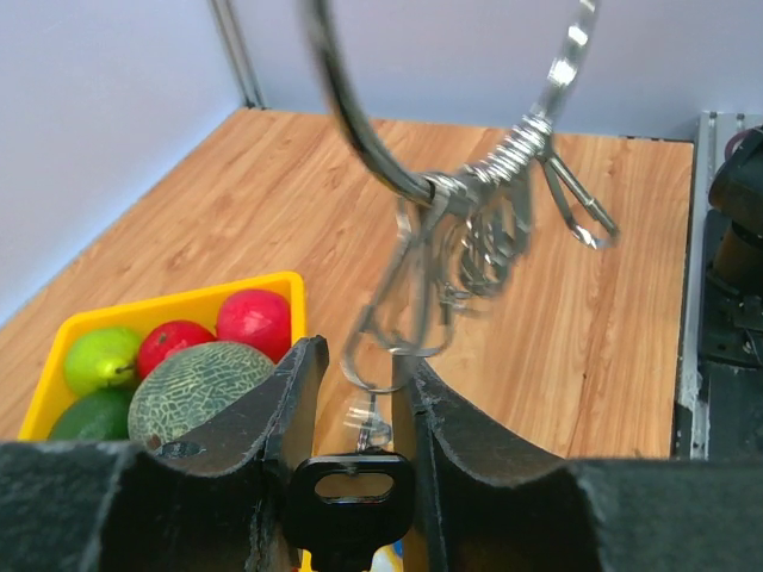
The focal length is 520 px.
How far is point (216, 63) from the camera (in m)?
0.876
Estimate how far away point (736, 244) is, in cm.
43.5
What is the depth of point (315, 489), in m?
0.090
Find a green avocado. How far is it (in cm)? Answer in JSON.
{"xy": [94, 417], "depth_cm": 42.3}
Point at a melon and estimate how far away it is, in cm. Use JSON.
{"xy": [199, 380], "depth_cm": 35.3}
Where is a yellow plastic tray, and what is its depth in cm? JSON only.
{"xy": [192, 304], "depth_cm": 50.6}
